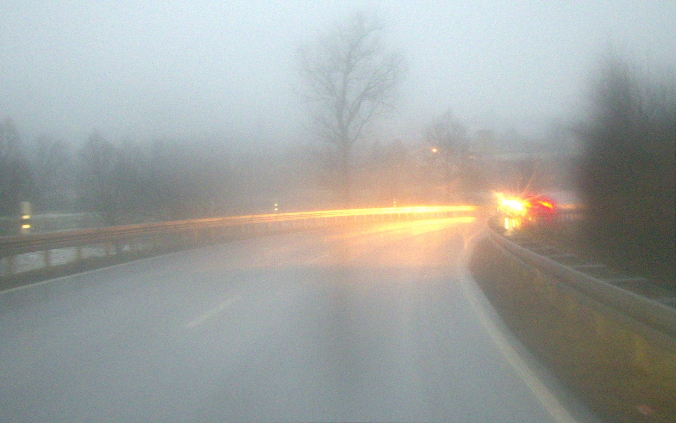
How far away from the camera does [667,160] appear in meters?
25.0

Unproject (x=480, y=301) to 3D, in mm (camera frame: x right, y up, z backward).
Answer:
(2157, -1398, -18024)

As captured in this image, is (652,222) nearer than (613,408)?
No

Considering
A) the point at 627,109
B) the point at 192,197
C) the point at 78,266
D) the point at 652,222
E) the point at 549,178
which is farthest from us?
the point at 192,197

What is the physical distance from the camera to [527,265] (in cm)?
2038

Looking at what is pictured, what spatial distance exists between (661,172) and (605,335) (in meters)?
12.3

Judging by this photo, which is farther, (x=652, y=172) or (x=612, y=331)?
(x=652, y=172)

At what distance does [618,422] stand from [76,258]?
57.2 feet

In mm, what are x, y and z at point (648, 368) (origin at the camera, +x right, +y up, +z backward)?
(2755, -1412, -10619)

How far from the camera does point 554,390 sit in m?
9.18

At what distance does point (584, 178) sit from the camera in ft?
108

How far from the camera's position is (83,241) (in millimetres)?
22705

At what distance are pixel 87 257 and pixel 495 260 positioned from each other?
29.5 feet

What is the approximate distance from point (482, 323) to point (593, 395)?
5039mm

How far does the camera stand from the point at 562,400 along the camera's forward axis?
9146 millimetres

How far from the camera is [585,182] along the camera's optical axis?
32.9 m

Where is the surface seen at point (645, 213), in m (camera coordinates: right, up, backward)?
(6.77, -0.14, -26.39)

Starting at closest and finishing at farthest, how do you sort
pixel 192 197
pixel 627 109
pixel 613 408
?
pixel 613 408
pixel 627 109
pixel 192 197

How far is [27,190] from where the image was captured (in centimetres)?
2052

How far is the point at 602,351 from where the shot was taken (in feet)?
39.3

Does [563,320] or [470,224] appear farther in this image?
[470,224]

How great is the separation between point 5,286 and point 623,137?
57.7 ft

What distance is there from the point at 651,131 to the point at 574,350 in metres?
13.8
